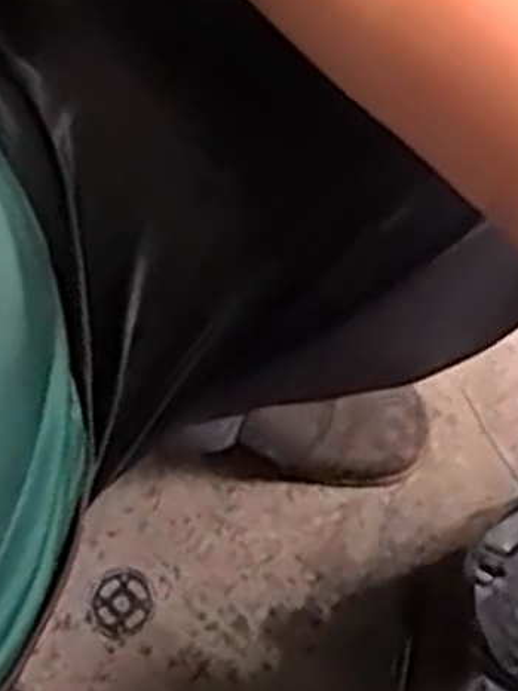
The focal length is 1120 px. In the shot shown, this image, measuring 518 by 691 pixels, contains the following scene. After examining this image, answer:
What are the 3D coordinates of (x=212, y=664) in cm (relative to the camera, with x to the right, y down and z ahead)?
(-3.3, 23.3, 81.9)

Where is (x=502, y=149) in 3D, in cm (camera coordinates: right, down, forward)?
(7.1, -5.7, 32.7)

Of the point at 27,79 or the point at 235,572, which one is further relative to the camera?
the point at 235,572

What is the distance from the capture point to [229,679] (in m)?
0.817

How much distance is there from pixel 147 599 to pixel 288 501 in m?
0.128

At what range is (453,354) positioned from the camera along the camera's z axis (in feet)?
1.650

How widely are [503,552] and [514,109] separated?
433mm

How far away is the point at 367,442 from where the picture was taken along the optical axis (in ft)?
2.678

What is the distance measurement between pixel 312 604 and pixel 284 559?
3.9 cm

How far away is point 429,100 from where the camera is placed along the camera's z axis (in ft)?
1.146

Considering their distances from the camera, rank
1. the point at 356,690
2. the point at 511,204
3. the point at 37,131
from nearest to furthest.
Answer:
the point at 511,204 → the point at 37,131 → the point at 356,690

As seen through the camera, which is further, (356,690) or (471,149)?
(356,690)

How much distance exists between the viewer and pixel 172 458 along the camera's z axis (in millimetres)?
858

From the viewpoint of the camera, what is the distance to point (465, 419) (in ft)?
2.834

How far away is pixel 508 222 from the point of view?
33.6 cm

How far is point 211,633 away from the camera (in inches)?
32.42

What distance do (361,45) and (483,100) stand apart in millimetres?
57

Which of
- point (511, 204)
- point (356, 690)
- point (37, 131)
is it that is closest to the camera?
point (511, 204)

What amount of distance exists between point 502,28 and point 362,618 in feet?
1.910

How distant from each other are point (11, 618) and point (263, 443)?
39.5 centimetres

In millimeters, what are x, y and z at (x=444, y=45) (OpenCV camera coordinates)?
(56, -90, 336)

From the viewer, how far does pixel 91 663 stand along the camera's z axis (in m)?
0.823
